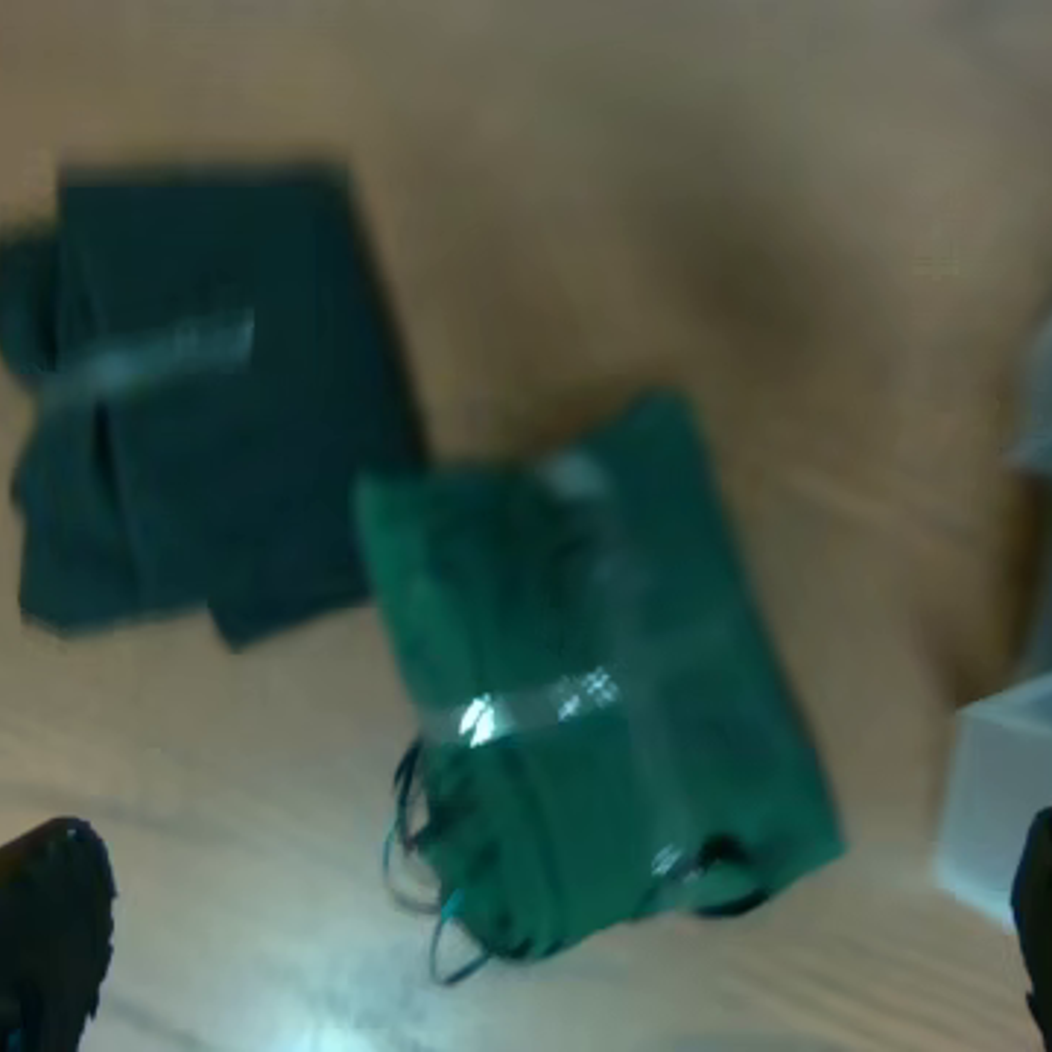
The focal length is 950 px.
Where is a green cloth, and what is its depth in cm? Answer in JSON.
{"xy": [629, 802], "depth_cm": 30.4}
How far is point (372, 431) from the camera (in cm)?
34.7
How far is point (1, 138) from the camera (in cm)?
40.1
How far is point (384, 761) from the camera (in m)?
0.347
